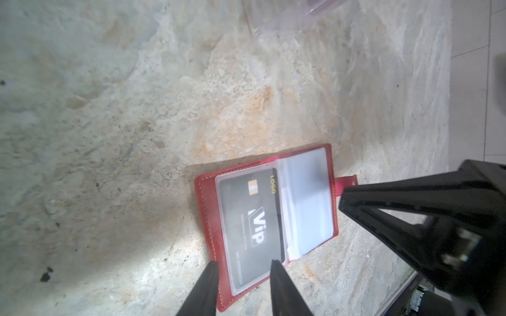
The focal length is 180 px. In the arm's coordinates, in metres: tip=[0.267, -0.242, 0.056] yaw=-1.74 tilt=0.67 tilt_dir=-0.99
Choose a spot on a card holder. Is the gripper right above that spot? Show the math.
Card holder: pixel (211, 219)
Where the gripper would land: (212, 236)
Gap right in the image ≈ -0.001 m
Gap up in the image ≈ 0.013 m
Image right, in the arm's axes = (cos(yaw), sin(yaw)) = (cos(-1.74), sin(-1.74)) = (-0.168, -0.986)
Image up, in the arm's axes = (-sin(yaw), cos(yaw)) = (0.986, -0.168)
Move = gap right × image right + gap up × image up = -0.001 × (-0.168, -0.986) + 0.013 × (0.986, -0.168) = (0.013, -0.001) m
Target = tip + move = (0.267, -0.242) + (0.013, -0.001) = (0.280, -0.243) m
Distance to move = √(0.013² + (-0.001)²) = 0.013 m
Lined up (within 0.02 m)? 0.013 < 0.02, so yes
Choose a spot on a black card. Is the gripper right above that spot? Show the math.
Black card: pixel (254, 219)
Where the gripper would land: (212, 236)
Gap right in the image ≈ 0.038 m
Gap up in the image ≈ 0.007 m
Image right, in the arm's axes = (cos(yaw), sin(yaw)) = (cos(-1.74), sin(-1.74)) = (-0.168, -0.986)
Image up, in the arm's axes = (-sin(yaw), cos(yaw)) = (0.986, -0.168)
Move = gap right × image right + gap up × image up = 0.038 × (-0.168, -0.986) + 0.007 × (0.986, -0.168) = (0.001, -0.039) m
Target = tip + move = (0.267, -0.242) + (0.001, -0.039) = (0.268, -0.281) m
Distance to move = √(0.001² + (-0.039)²) = 0.039 m
Lined up (within 0.02 m)? 0.039 ≥ 0.02, so no
